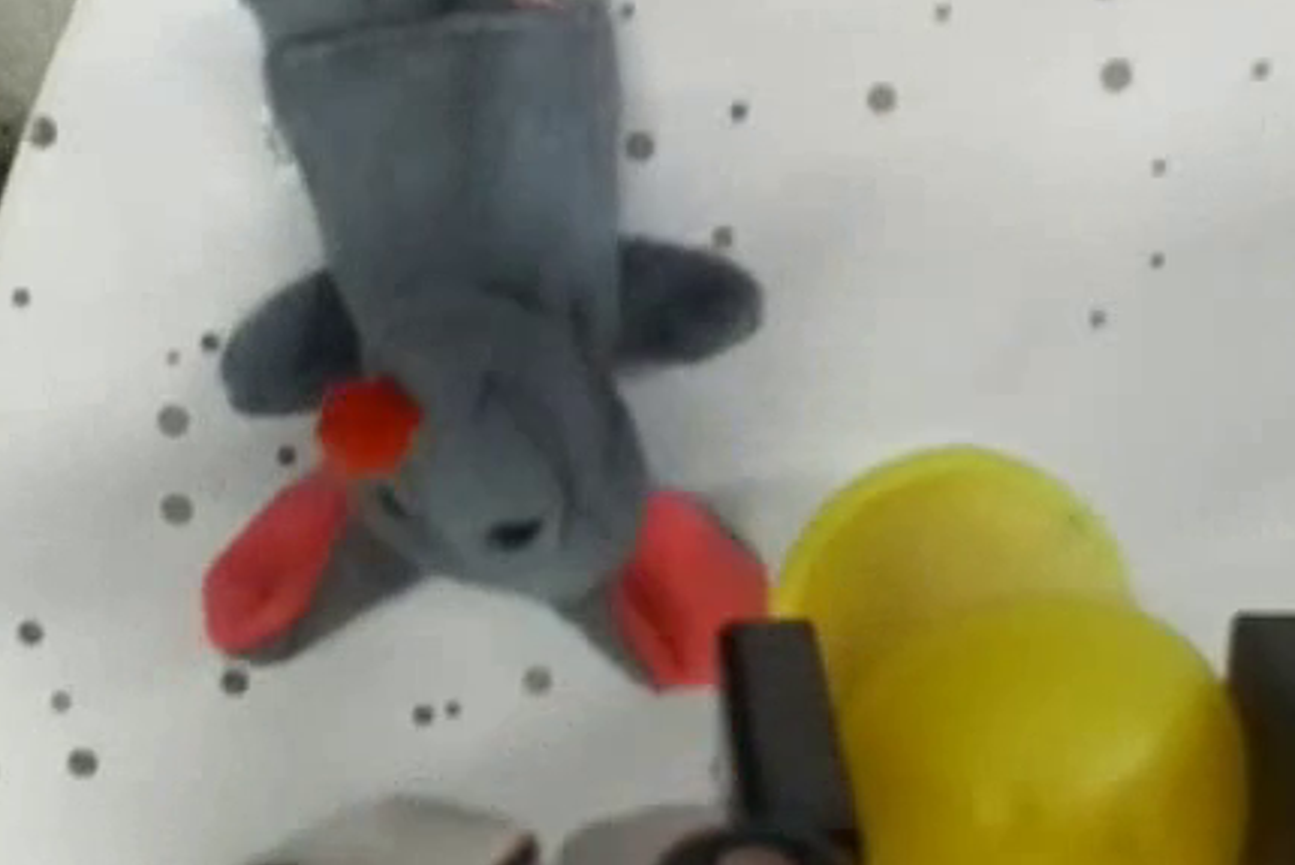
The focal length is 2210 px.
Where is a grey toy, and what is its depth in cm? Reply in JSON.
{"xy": [477, 314], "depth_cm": 18.2}
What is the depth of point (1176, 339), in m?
0.218
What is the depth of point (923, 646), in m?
0.158
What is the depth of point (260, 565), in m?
0.213
